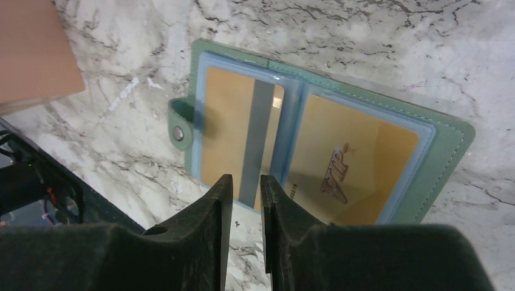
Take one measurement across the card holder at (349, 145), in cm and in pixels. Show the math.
Actual size ≈ 15.7 cm
Edges: (168, 104), (439, 190)
Size in pixels = sqrt((439 - 168)^2 + (190 - 104)^2) = 284 px
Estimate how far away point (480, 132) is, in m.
0.111
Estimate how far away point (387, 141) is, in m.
0.119
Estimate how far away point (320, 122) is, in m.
0.135
